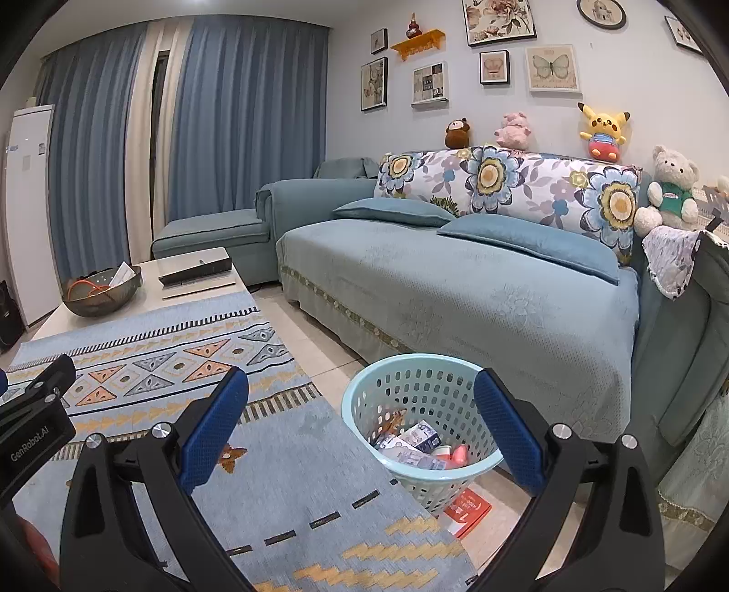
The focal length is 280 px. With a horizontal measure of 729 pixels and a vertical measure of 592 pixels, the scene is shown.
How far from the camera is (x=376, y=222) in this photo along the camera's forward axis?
1258mm

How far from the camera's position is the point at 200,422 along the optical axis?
0.070m

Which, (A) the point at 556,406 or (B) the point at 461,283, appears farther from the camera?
(B) the point at 461,283

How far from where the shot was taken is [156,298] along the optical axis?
0.578 metres

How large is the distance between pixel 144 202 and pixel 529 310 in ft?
8.717

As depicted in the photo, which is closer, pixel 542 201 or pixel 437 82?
pixel 542 201

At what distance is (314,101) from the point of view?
2.304 m

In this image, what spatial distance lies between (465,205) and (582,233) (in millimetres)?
547

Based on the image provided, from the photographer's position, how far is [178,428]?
66 mm

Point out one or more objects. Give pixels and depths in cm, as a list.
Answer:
- pale turquoise perforated basket [423,378]: 51.0 cm
- teal sofa [455,291]: 59.9 cm

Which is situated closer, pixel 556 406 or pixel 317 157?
pixel 556 406

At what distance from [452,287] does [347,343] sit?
1.715ft

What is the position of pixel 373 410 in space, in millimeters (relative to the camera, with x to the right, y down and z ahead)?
(17, 208, 482)

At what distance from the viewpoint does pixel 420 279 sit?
0.678 metres

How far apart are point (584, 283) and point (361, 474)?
0.683 meters

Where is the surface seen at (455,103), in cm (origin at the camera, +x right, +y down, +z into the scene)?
(54.6, -114.1, 131.8)

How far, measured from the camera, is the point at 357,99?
199.2cm

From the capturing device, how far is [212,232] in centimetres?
136.0
